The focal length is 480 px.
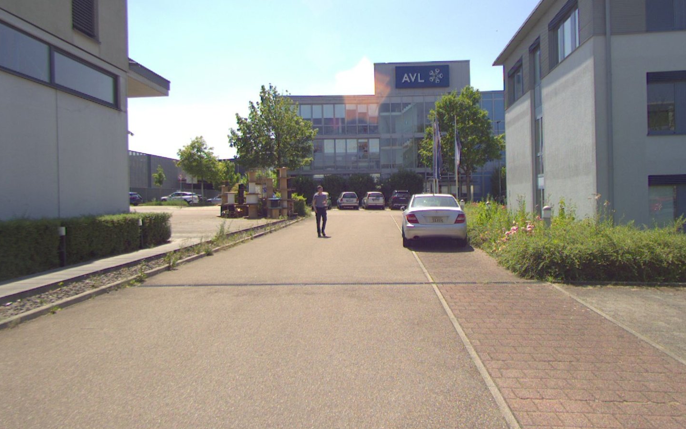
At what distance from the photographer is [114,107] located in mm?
13056

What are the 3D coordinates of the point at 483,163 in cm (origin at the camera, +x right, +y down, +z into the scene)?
(1296, -450, 4361)

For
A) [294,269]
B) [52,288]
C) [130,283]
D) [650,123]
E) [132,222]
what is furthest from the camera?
[650,123]

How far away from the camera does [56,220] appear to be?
8.86m

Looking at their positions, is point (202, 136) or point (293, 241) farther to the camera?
point (202, 136)

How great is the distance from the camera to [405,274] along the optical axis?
862 centimetres

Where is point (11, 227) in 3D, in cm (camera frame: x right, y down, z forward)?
(-536, 20, 772)

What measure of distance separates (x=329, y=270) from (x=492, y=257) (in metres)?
3.89

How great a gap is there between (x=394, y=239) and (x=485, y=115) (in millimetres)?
29853

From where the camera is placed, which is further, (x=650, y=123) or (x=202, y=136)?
(x=202, y=136)

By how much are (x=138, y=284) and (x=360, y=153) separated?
42.9 meters

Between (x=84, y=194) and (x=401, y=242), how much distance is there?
8418mm

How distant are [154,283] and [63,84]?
227 inches

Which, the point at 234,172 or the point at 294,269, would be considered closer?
the point at 294,269

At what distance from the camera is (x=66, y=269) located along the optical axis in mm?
8529

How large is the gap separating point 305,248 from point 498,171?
3701 centimetres

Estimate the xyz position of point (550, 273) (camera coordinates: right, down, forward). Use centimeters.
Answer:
(353, 96, 813)

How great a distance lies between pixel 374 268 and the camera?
937 centimetres

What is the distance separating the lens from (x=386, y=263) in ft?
32.4

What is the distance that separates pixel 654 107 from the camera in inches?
603

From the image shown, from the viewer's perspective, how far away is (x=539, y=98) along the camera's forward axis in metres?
22.3

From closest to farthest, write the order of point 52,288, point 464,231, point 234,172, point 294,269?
point 52,288, point 294,269, point 464,231, point 234,172

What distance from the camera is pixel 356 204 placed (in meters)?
40.9
